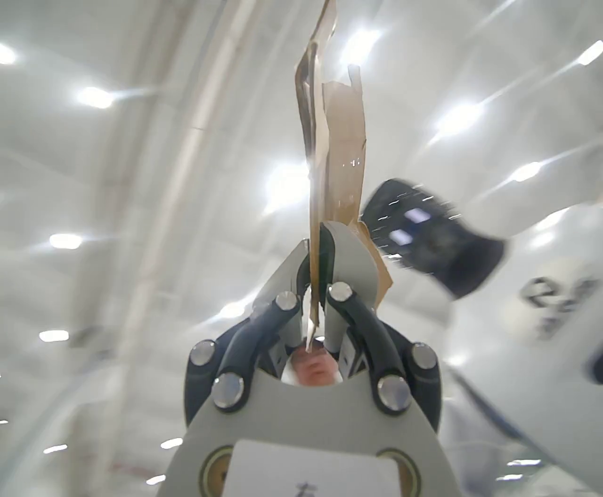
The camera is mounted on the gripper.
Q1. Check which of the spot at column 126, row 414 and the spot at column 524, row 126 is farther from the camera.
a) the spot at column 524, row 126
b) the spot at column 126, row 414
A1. b)

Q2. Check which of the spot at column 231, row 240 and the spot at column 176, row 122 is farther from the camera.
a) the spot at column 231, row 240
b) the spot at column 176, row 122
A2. a)

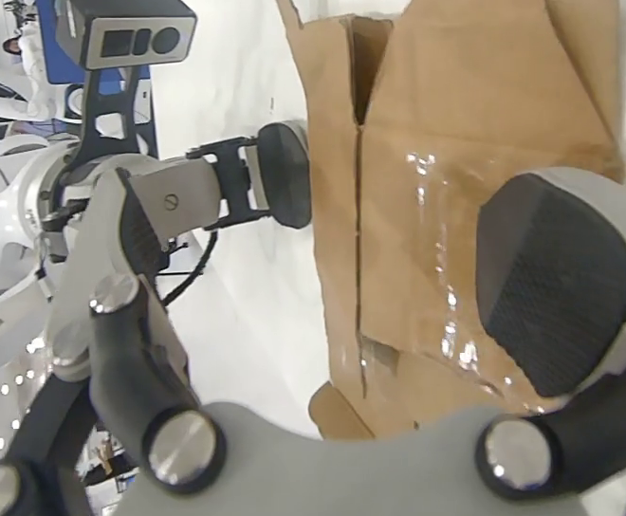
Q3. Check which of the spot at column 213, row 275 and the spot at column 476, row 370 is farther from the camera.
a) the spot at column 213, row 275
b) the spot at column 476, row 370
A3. a)

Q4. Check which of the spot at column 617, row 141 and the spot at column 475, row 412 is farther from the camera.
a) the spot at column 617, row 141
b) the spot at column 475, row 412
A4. a)

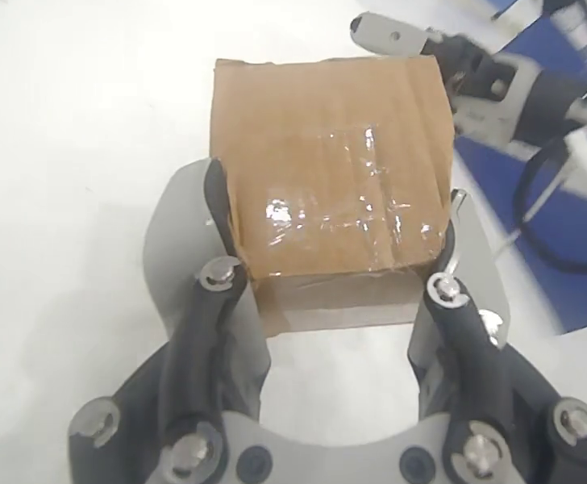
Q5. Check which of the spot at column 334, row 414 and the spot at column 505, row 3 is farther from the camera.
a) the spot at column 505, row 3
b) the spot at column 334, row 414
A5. a)

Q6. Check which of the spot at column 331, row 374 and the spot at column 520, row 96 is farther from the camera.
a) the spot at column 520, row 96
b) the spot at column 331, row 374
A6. b)

